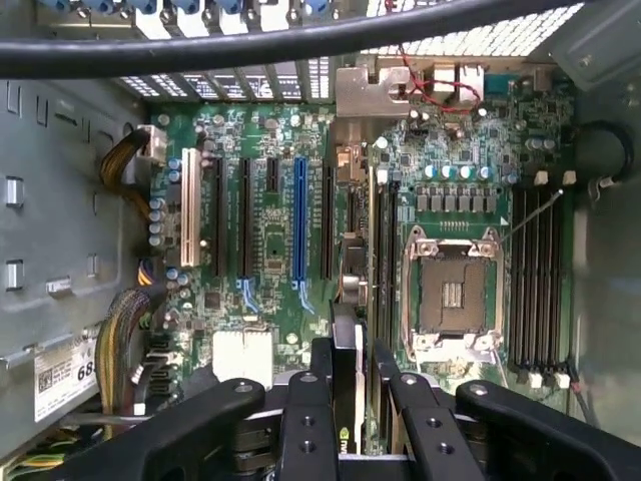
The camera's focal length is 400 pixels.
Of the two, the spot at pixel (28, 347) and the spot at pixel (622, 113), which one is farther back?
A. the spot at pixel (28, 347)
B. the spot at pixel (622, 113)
B
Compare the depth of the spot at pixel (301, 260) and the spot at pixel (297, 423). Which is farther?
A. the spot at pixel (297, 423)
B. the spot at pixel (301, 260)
B
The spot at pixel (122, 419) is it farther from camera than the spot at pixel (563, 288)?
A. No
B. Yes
A
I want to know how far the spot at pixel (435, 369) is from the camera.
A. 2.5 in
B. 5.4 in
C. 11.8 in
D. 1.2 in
C
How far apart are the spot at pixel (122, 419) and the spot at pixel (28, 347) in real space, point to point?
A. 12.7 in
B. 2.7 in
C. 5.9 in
B
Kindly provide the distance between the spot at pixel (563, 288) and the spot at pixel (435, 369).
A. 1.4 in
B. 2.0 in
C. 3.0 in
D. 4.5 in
D
